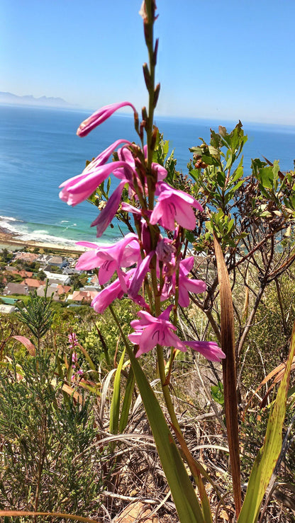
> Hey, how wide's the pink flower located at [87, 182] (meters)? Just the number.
0.025
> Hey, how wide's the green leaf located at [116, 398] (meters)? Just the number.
0.017
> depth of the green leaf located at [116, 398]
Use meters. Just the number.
1.042
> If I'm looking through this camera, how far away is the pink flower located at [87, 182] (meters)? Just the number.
0.545
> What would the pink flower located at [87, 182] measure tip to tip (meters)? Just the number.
0.083
